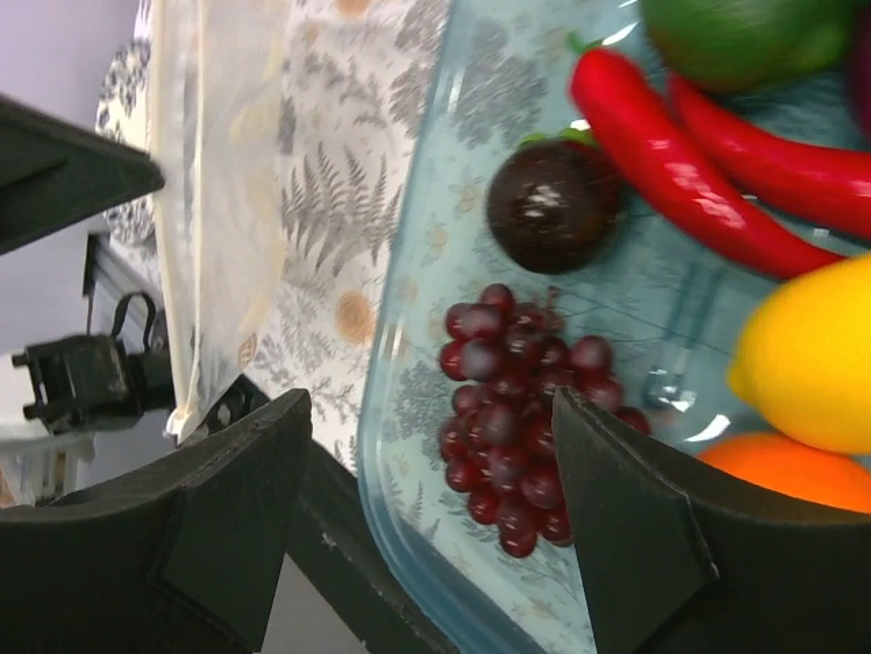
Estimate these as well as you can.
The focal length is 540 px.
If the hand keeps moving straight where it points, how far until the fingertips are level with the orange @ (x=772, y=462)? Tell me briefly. Approx. 0.6 centimeters.
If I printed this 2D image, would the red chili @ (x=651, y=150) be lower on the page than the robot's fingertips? No.
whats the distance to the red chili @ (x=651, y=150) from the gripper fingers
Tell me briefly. Roughly 15.0 centimeters.
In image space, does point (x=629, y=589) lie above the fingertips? No.
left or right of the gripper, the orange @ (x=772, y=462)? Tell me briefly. Hmm, right.
